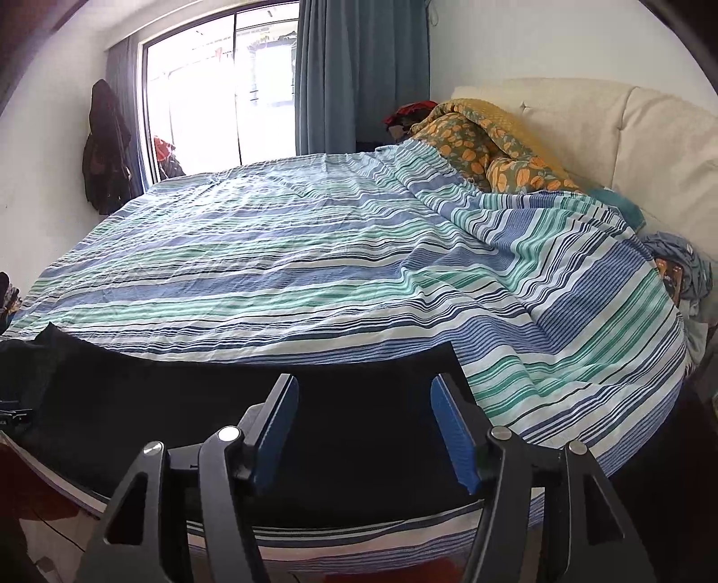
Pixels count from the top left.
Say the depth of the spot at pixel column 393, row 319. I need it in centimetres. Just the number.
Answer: 34.0
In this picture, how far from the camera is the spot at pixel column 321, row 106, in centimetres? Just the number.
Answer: 183.8
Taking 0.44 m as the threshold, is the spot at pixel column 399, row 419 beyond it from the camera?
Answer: No.
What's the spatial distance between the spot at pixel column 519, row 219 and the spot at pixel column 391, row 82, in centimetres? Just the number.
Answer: 238.0
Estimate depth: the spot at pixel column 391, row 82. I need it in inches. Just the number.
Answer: 74.2
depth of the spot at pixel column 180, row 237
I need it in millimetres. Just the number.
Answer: 612
